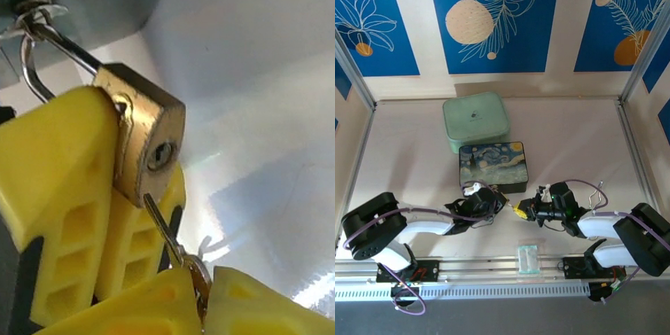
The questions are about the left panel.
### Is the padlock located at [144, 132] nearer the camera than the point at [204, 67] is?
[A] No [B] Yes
B

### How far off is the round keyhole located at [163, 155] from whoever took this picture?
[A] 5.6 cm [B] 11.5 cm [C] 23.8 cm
B

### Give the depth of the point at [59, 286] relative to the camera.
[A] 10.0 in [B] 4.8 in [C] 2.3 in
B

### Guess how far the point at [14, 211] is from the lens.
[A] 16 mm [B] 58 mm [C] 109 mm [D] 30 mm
C

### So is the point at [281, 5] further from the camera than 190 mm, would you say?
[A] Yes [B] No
B

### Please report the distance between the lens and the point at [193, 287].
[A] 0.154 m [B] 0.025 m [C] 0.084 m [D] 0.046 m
C

